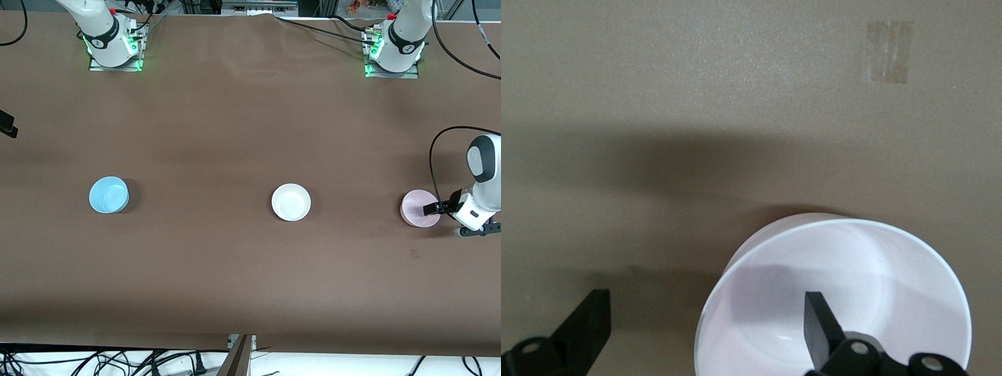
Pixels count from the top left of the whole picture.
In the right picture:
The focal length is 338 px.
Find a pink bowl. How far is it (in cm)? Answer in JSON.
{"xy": [883, 271], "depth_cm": 18.2}
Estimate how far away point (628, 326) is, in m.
0.18
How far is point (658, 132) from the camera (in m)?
0.17
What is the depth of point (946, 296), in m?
0.15
